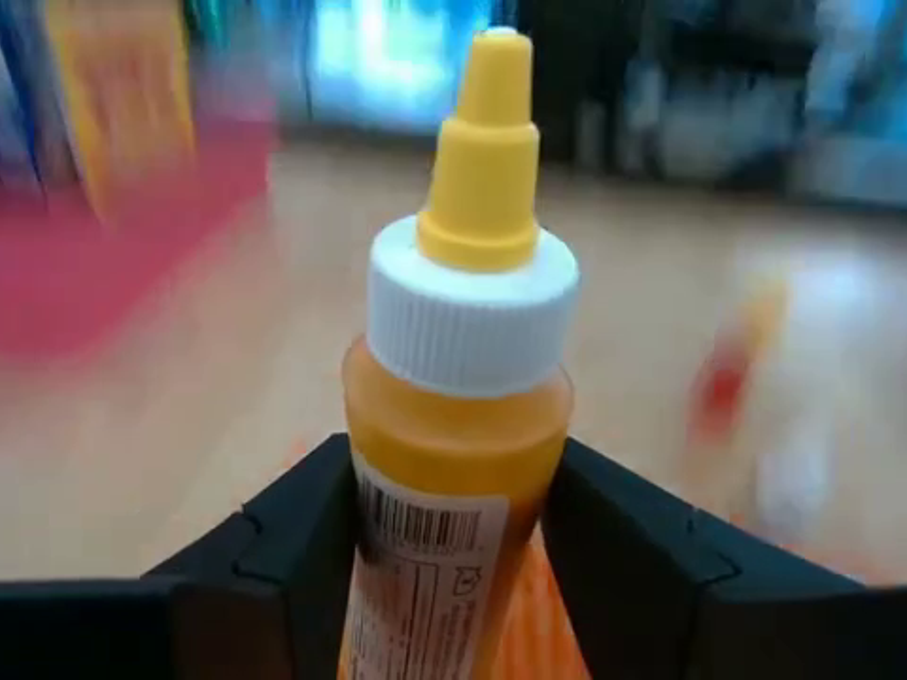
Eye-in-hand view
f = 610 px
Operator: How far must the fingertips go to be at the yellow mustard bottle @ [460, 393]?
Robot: 3.6 centimetres
